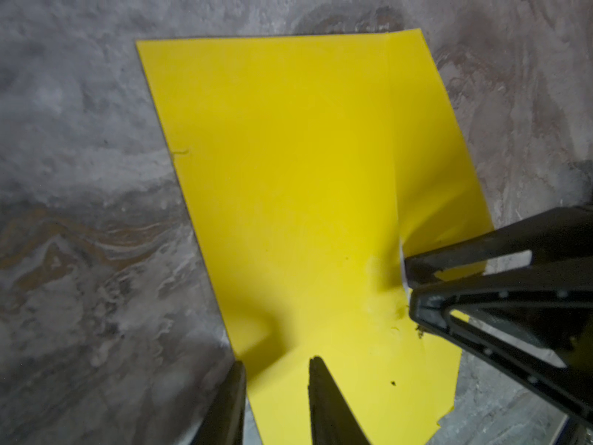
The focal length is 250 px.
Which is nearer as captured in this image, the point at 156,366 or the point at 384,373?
the point at 156,366

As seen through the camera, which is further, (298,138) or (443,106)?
(443,106)

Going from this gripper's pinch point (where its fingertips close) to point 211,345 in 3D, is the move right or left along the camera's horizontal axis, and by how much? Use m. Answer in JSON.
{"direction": "left", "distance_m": 0.023}

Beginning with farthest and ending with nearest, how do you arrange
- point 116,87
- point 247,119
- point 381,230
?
1. point 381,230
2. point 247,119
3. point 116,87

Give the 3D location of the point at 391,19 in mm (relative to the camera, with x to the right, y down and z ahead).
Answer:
(46, -94, 130)

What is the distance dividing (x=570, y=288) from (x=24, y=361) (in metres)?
0.168

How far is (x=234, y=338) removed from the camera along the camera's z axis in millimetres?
92

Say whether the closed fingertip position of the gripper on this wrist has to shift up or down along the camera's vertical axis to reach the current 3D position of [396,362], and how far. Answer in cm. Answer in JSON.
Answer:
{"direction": "down", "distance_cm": 1.9}

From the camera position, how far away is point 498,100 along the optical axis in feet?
0.634

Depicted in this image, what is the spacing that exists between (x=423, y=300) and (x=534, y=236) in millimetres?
61

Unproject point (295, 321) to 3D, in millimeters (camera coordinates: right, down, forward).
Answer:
(-1, 40, 106)

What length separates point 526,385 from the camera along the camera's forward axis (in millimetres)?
105

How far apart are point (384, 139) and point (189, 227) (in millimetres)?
100

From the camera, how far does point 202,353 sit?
0.087 metres

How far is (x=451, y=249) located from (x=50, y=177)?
0.534 feet

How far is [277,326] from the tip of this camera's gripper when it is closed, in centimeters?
1.6

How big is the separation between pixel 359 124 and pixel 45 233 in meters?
0.122

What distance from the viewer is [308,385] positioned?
0.101 metres

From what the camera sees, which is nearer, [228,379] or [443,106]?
[228,379]

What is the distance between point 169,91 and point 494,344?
152mm

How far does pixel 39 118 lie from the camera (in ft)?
0.200

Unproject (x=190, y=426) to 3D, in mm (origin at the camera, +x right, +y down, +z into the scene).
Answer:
(-39, 70, 86)

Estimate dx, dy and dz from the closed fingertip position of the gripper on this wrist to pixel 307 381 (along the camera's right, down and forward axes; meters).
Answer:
(0.013, 0.014, 0.019)

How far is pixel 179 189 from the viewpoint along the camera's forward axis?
8.0 centimetres

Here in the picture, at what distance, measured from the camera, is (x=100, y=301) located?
0.228 ft

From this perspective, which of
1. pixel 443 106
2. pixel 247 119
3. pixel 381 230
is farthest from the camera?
pixel 443 106

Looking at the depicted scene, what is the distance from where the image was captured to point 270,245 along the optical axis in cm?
9.8
